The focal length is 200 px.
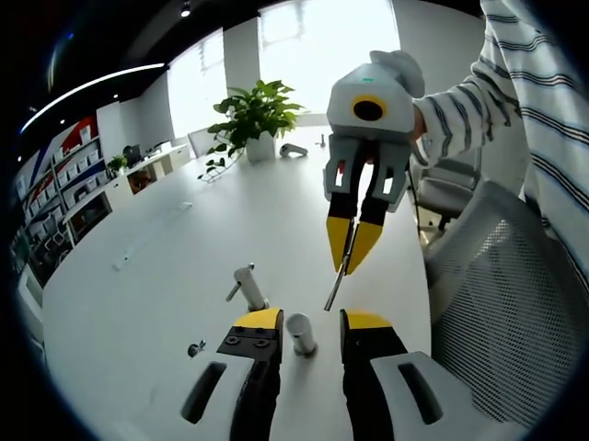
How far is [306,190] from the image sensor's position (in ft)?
1.63

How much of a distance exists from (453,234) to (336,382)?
238 mm

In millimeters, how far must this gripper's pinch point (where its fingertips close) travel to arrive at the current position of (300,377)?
100

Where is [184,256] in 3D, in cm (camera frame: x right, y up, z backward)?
(-23.3, -6.0, -31.0)

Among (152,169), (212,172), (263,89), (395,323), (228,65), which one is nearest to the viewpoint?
(395,323)

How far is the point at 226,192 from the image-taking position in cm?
54.0

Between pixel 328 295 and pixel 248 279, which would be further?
pixel 328 295

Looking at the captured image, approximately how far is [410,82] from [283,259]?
0.28 metres

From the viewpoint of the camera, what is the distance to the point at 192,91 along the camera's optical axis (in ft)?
8.11

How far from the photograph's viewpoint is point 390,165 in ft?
0.53

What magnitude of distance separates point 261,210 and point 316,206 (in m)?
0.12

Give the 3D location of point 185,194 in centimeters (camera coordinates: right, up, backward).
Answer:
(-42.7, 10.6, -57.5)

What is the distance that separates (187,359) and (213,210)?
0.36 m

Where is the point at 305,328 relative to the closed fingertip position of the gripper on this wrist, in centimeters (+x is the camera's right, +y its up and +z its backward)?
(-0.6, -2.3, -2.3)

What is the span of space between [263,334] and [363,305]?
0.17 meters

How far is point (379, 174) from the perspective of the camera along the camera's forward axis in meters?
0.16

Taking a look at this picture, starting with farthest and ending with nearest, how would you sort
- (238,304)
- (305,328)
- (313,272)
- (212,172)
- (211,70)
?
(211,70), (212,172), (313,272), (238,304), (305,328)

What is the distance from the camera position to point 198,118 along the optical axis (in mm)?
2776

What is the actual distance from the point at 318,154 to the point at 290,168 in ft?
0.67

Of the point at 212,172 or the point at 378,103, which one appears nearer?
the point at 378,103

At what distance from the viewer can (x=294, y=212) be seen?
0.41 metres

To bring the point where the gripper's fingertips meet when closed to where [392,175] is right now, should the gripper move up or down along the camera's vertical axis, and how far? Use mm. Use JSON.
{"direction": "up", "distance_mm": 104}

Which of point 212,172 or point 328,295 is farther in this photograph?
point 212,172

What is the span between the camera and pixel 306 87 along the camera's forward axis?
2.00m

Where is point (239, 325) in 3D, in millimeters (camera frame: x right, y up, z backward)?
(-35, -52, -86)

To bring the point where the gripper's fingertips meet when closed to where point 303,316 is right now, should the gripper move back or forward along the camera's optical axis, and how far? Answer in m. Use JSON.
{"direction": "forward", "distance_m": 0.030}

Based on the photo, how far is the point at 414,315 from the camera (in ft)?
0.63
